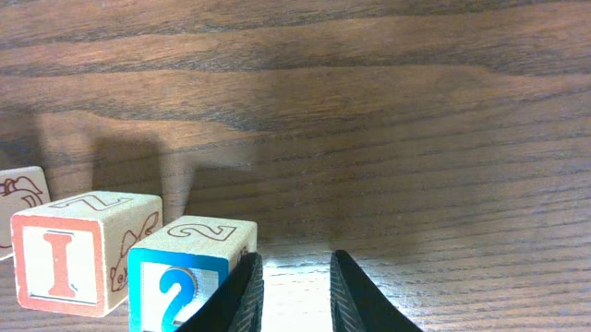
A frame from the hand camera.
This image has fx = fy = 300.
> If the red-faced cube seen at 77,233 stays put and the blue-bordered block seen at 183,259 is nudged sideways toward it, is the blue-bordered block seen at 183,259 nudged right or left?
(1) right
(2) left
(2)
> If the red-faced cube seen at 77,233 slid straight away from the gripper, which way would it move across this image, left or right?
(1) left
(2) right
(1)
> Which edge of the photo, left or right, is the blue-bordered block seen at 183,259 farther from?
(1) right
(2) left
(1)
